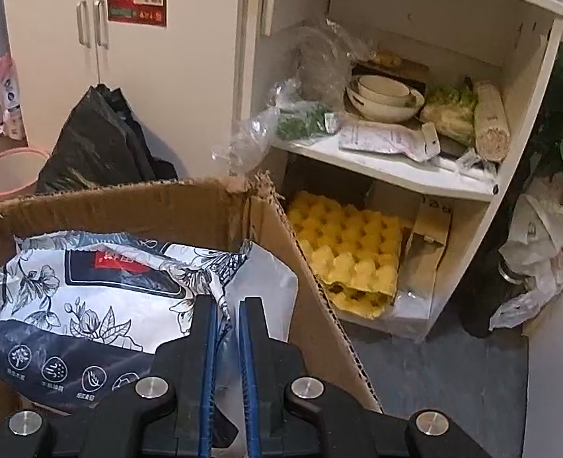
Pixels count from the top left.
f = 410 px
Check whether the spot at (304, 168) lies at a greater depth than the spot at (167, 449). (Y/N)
Y

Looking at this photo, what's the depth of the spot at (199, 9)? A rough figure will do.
60 cm

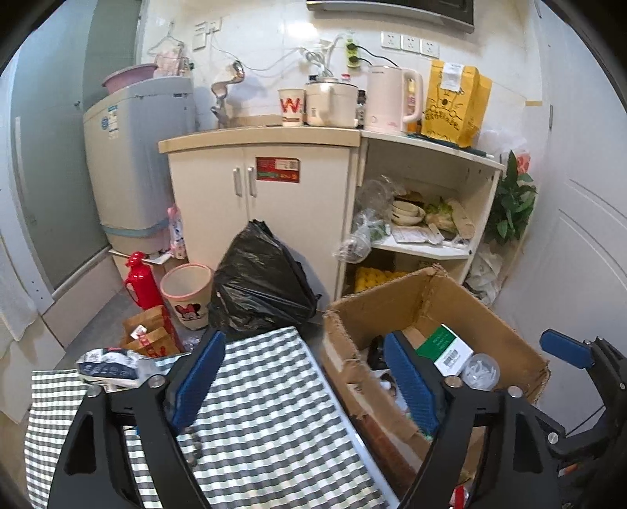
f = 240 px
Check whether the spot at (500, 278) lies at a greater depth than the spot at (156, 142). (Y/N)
Y

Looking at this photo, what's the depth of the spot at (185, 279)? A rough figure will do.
101 cm

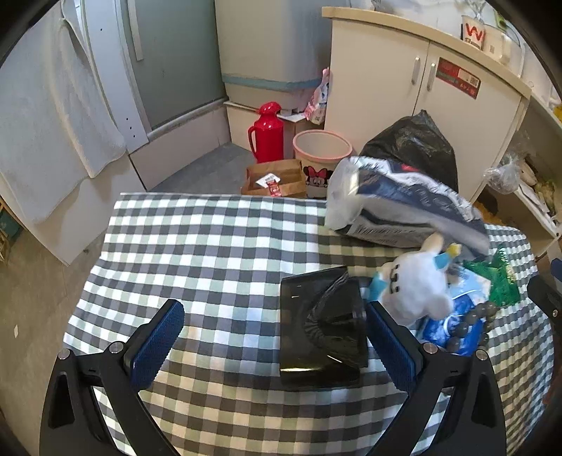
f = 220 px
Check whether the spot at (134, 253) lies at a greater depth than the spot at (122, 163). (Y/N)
N

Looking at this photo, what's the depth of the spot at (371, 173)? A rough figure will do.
10 cm

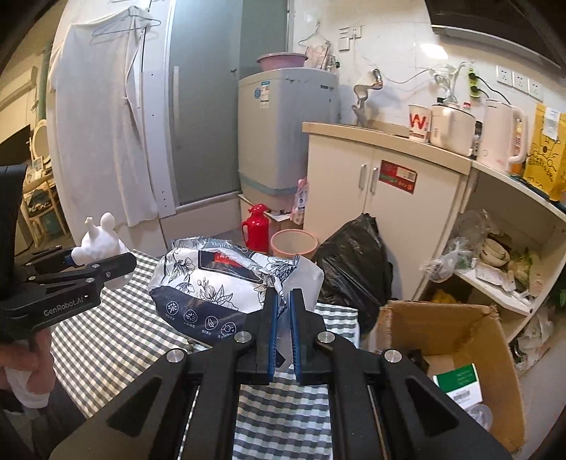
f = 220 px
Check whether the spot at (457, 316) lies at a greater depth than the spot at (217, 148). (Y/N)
N

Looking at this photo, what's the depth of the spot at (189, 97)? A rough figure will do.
102 cm

